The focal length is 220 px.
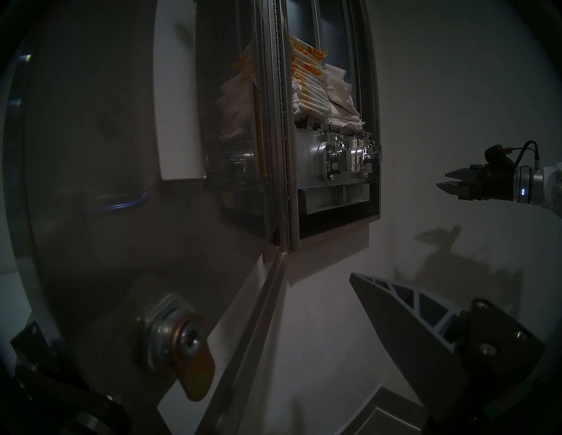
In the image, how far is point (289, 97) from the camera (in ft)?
0.943

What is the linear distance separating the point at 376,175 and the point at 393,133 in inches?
10.98

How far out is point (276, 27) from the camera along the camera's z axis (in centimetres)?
26.6

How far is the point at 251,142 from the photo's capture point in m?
0.269

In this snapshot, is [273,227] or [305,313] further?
[305,313]

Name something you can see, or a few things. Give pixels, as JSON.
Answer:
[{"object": "lock", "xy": [182, 334]}]

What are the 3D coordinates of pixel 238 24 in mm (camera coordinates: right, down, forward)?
(-53, -246, 232)

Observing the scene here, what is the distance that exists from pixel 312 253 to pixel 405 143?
530 millimetres

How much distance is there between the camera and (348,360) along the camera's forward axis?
2.004 ft

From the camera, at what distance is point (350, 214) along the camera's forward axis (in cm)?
43.3

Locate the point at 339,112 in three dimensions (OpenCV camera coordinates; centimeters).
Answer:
(11.4, -20.2, 39.1)

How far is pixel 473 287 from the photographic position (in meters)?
0.566

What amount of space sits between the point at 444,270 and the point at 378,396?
0.717 metres

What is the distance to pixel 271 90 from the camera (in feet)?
0.922

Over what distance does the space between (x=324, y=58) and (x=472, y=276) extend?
0.729 metres

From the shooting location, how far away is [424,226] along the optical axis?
67.0cm

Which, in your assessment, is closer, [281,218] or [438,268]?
[281,218]

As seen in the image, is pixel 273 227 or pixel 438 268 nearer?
pixel 273 227
